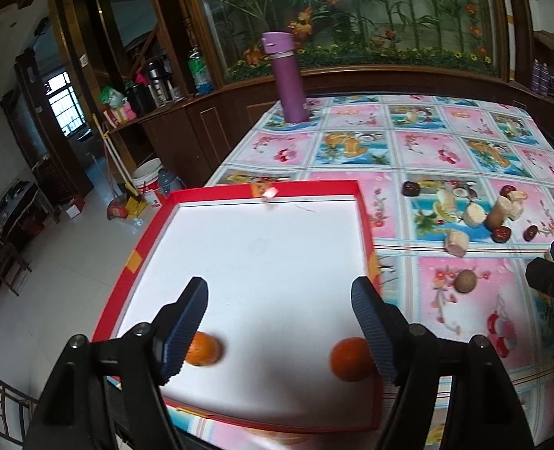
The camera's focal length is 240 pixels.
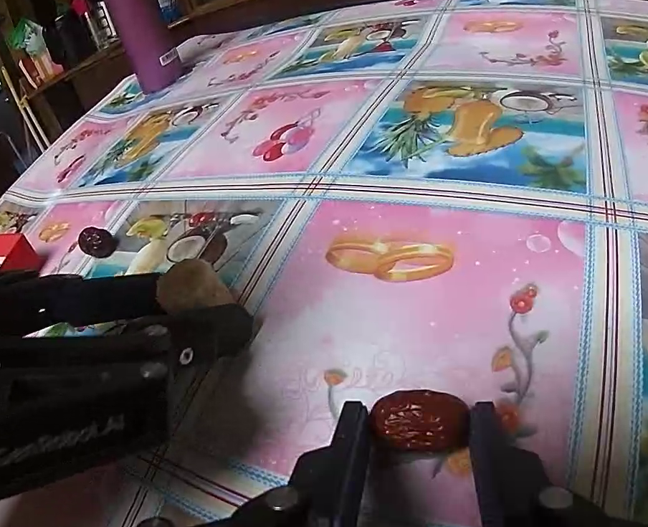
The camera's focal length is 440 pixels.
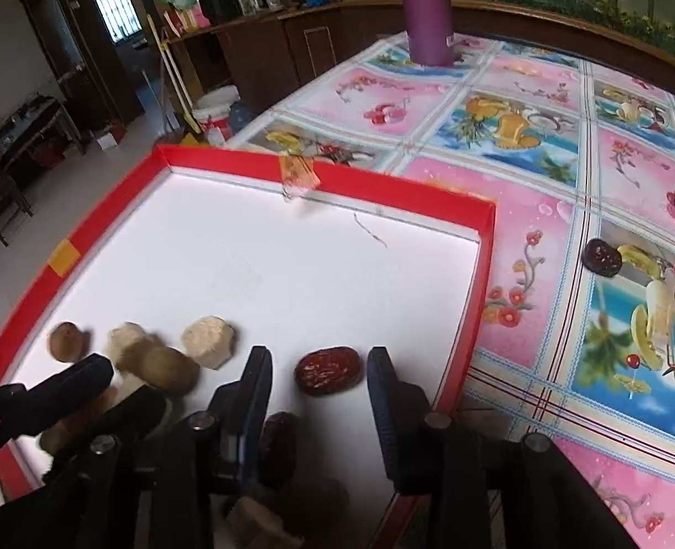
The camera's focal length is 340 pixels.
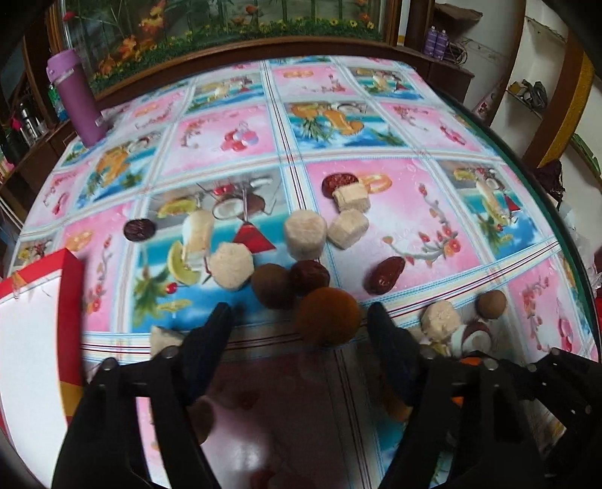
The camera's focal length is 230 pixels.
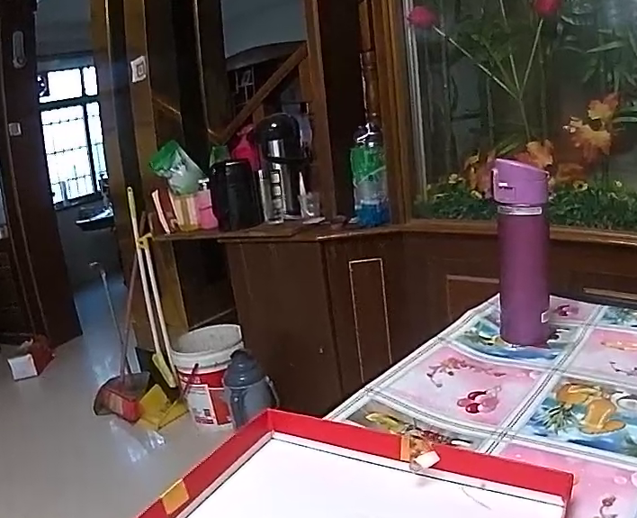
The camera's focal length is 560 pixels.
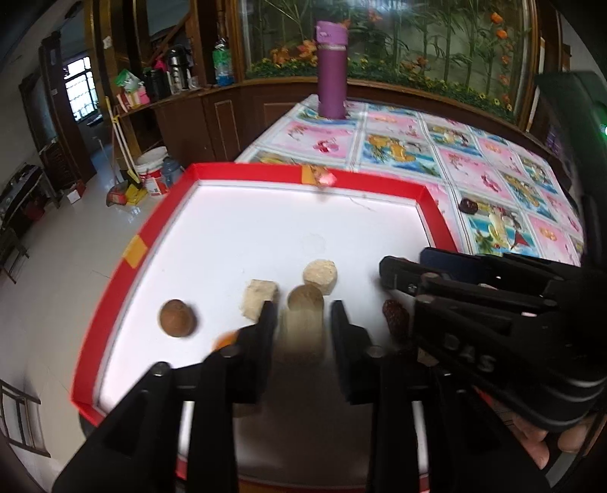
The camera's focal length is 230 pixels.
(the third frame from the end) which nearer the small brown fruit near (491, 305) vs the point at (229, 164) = the small brown fruit near (491, 305)
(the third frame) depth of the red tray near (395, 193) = 18.7 cm
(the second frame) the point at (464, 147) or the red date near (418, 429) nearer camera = the red date near (418, 429)
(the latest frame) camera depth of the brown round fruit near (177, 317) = 12.6 cm
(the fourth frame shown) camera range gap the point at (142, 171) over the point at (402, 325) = 7.9 cm
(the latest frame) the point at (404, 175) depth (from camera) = 28.4 cm
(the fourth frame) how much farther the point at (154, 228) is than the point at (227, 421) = 6.5 cm
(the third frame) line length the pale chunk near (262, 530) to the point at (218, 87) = 218.1 cm
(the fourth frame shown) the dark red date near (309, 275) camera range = 11.7 cm
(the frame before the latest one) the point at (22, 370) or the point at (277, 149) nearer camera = the point at (277, 149)
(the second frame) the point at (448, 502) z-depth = 10.6 cm
